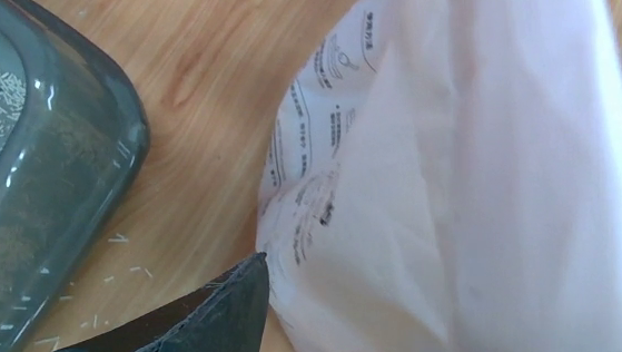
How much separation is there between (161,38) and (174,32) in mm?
10

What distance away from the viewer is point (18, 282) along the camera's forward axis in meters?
0.240

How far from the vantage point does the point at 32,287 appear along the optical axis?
248 mm

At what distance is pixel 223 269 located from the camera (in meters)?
0.331

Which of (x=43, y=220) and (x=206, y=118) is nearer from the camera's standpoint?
(x=43, y=220)

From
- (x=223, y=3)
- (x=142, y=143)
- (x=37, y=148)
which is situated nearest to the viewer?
(x=37, y=148)

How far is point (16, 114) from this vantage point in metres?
0.341

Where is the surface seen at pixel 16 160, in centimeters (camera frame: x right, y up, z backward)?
(-12.3, 0.6, -22.3)

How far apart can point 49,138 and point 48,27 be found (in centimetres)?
6.9

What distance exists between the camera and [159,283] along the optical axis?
32.3 centimetres

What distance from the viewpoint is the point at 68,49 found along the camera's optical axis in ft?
0.843

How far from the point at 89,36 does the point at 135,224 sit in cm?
14.3

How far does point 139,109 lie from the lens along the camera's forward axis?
11.33 inches

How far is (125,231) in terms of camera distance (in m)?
0.331

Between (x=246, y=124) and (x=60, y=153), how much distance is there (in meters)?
0.149

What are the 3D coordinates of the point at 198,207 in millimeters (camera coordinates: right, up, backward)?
(-75, -22, -343)

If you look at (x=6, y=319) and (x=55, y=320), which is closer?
(x=6, y=319)

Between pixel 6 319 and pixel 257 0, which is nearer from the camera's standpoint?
pixel 6 319

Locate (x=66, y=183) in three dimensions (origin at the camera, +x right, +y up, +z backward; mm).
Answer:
(-115, -4, -247)

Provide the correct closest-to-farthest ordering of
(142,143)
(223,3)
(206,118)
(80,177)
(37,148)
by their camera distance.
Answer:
(37,148)
(80,177)
(142,143)
(206,118)
(223,3)

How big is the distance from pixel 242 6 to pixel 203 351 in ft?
1.149

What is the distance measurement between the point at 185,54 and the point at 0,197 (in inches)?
7.53

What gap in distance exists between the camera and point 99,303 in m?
0.314
